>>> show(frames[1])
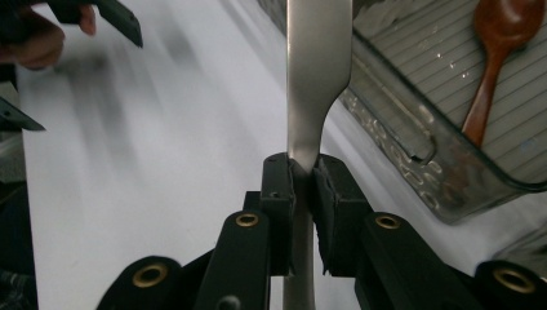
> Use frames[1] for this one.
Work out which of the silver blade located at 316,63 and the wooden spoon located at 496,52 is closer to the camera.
the silver blade
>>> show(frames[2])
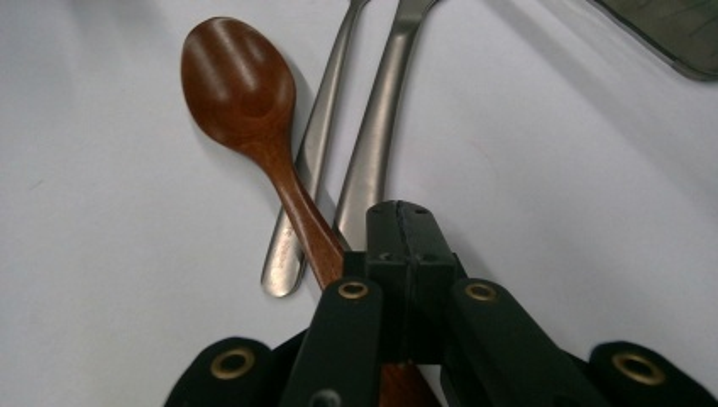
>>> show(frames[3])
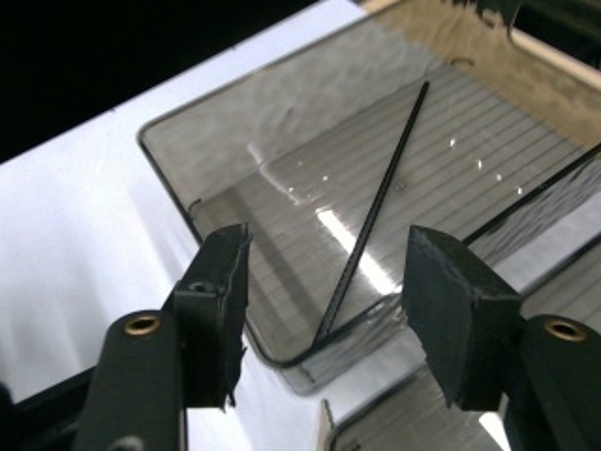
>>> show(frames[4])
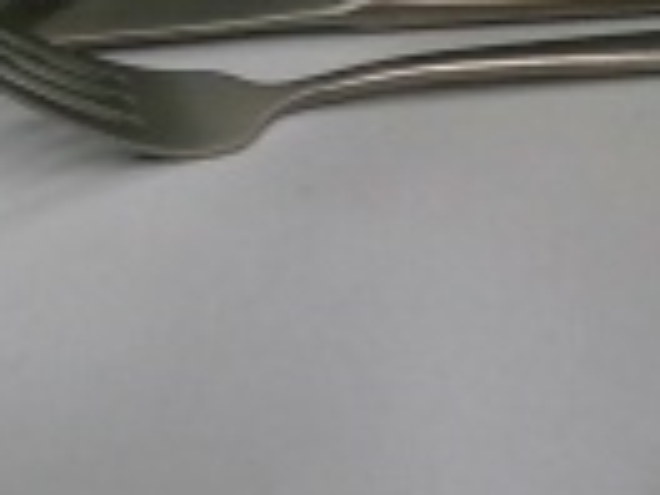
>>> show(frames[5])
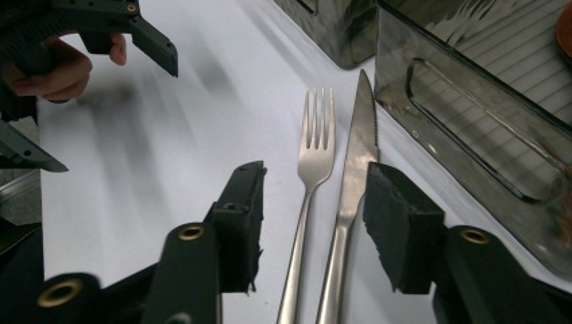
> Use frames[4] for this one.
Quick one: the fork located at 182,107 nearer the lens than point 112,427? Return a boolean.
false
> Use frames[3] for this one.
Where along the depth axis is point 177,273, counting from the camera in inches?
around 10.3 inches
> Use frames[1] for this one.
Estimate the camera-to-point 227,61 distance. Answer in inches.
around 10.1 inches
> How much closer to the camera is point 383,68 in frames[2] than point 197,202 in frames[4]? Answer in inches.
1.8 inches
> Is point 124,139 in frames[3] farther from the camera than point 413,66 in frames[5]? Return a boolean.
true
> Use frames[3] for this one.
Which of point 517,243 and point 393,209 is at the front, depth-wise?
point 517,243
